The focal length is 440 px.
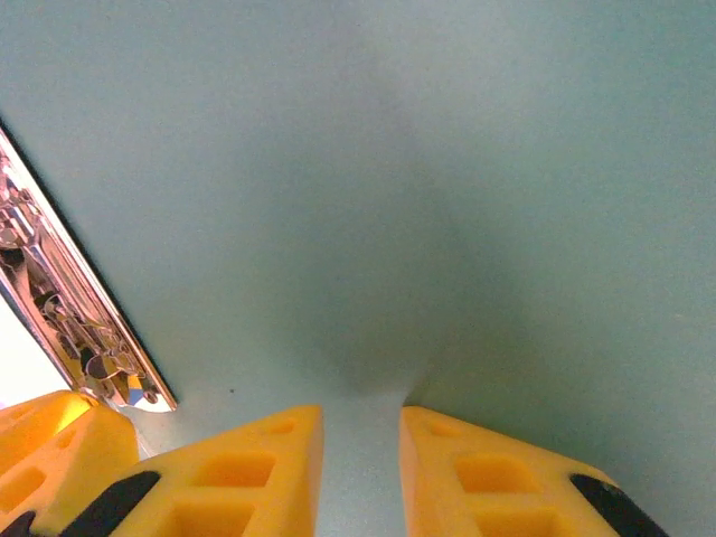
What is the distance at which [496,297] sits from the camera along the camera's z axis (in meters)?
0.065

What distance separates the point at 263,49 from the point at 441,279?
43 millimetres

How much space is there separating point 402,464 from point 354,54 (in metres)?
0.078

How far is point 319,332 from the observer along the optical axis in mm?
89

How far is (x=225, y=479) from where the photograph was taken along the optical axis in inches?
2.78

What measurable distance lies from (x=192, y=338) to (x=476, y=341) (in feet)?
0.248

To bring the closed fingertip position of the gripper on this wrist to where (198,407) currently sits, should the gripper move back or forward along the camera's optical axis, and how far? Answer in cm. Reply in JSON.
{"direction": "forward", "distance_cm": 3.8}

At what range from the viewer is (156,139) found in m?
0.084

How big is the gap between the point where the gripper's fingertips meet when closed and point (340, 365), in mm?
15

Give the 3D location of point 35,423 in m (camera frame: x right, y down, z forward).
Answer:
(-0.097, 0.047, 0.131)

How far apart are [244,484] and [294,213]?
4.6 cm

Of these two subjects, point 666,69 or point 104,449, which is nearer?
point 666,69

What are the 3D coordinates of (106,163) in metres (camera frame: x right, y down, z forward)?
(-0.055, -0.023, 0.096)

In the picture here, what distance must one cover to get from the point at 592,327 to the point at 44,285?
137mm

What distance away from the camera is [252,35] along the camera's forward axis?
0.064 metres

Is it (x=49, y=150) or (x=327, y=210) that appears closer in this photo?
(x=327, y=210)

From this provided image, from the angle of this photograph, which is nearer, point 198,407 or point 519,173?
point 519,173

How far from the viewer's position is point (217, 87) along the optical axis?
7.2 centimetres

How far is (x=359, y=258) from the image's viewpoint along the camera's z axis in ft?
0.245

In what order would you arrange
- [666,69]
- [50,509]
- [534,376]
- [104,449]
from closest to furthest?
[666,69], [534,376], [50,509], [104,449]

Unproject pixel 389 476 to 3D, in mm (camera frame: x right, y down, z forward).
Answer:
(8, 48, 101)

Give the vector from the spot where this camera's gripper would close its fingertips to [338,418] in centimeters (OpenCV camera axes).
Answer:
(-0.5, 0.1, 0.6)

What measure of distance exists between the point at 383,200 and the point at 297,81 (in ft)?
0.071

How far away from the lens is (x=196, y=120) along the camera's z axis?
0.253ft

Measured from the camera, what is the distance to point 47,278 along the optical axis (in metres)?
0.123

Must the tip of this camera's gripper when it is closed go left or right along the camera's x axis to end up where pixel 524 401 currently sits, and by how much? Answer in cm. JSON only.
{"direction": "right", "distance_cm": 2.6}

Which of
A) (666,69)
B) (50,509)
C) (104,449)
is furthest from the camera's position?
(104,449)
